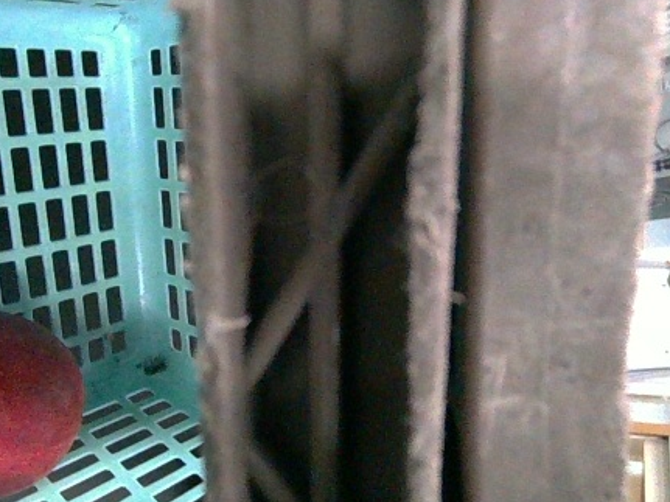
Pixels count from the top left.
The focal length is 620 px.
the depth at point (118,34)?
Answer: Maybe 31.1 cm.
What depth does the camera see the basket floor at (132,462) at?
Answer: About 29.9 cm from the camera.
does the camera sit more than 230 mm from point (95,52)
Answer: yes
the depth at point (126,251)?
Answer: Roughly 34.5 cm.
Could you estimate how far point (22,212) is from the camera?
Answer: The camera is 29.9 cm from point (22,212).
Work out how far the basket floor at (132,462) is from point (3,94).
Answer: Estimated: 18.4 cm.
